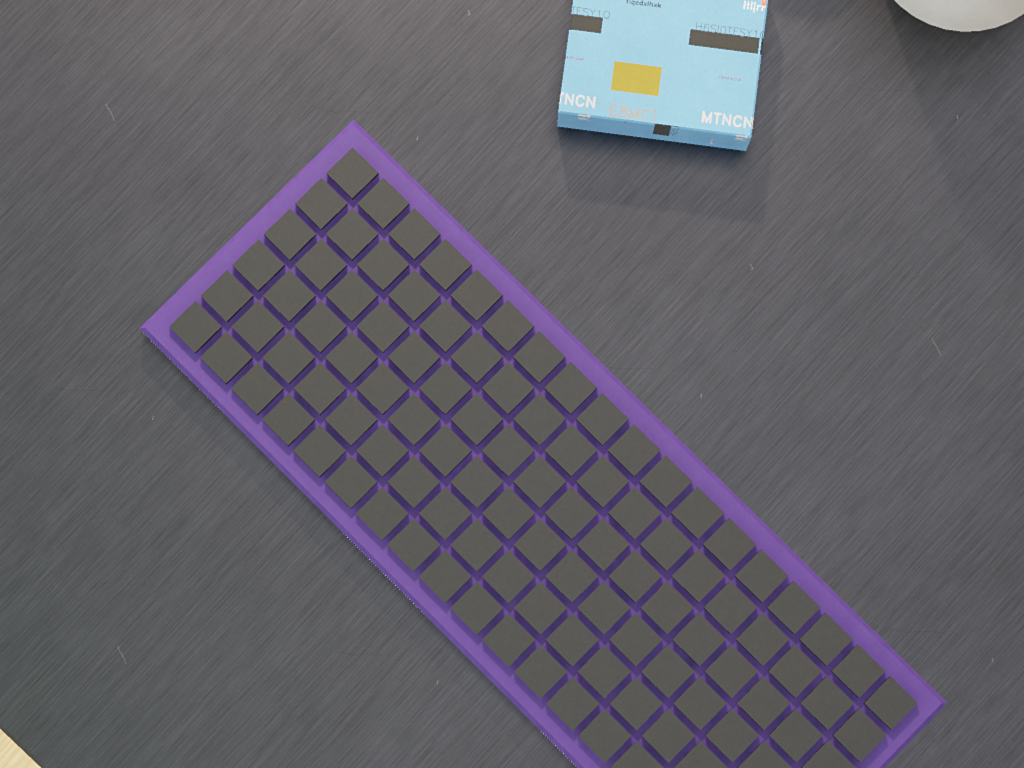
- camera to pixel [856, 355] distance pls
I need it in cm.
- It's 113.4 centimetres away.
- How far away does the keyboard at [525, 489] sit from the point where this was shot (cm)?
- Estimated at 110.9 centimetres.
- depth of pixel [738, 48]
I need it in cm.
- It's about 112.4 centimetres away.
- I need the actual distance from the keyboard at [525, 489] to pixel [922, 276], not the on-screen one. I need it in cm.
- roughly 19.9 centimetres
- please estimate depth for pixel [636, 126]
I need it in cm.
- It's 112.7 centimetres away.
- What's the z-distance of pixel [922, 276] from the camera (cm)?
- Depth: 113.9 centimetres.
